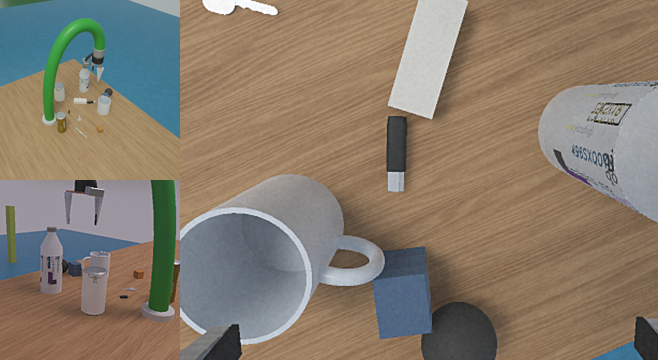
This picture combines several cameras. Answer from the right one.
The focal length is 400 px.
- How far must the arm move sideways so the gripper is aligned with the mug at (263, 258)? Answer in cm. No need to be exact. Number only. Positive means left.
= 13
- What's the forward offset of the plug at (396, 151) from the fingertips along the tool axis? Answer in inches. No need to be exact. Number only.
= 8
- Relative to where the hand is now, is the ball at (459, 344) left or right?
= right
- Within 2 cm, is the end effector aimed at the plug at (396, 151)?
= No.
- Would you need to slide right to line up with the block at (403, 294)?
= No.
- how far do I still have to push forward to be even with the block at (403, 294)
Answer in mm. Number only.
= 156
